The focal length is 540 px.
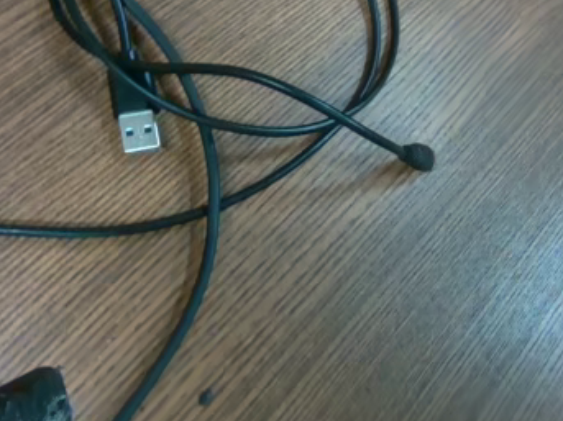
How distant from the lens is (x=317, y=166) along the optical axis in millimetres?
203

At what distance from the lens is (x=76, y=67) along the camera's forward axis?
0.612ft

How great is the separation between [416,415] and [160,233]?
4.50 inches

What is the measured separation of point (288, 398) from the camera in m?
0.18

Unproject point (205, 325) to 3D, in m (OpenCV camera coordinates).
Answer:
(-0.025, 0.038, 0.181)

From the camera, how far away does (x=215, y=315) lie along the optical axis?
182 mm

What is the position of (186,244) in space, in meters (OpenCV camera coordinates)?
(-0.032, 0.012, 0.184)

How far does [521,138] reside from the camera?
23.4 centimetres

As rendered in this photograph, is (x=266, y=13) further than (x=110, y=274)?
Yes

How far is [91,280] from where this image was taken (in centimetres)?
17.4

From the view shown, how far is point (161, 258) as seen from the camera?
181 mm

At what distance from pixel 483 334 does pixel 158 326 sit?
0.13m

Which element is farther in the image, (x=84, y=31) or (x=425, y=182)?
(x=425, y=182)

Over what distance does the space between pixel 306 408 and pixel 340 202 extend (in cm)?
7.6

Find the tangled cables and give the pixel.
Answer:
(214, 97)

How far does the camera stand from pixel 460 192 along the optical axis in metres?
0.22

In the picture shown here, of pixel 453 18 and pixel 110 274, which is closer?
pixel 110 274

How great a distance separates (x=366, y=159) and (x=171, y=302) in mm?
91
